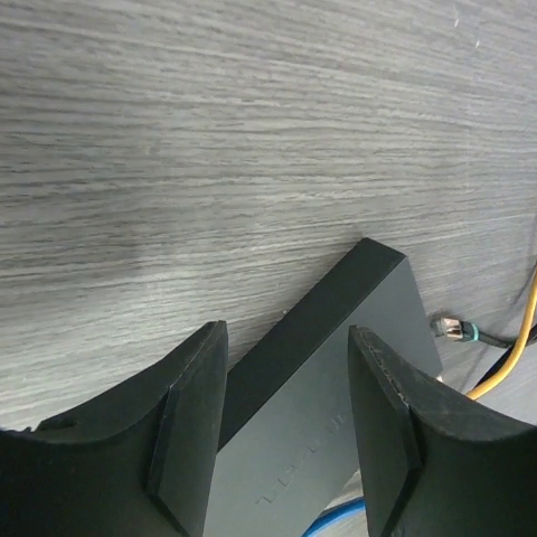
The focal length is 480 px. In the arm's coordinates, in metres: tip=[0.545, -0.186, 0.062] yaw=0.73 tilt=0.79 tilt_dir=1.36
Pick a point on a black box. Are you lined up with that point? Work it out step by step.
Black box: pixel (313, 382)
Going straight down, the gripper lands at: (210, 279)
Gap right in the image ~ 0.031 m
Gap up in the image ~ -0.049 m
Image right, in the arm's axes = (cos(yaw), sin(yaw)) = (cos(0.73), sin(0.73)) = (0.745, 0.667)
Image up, in the arm's axes = (-sin(yaw), cos(yaw)) = (-0.667, 0.745)
Move = gap right * image right + gap up * image up = 0.031 * (0.745, 0.667) + (-0.049) * (-0.667, 0.745) = (0.056, -0.016) m
Goal = tip + move = (0.545, -0.186) + (0.056, -0.016) = (0.601, -0.202) m
Distance to move = sqrt(0.056**2 + (-0.016)**2) = 0.058 m
Lined up (within 0.02 m)? 0.058 >= 0.02, so no
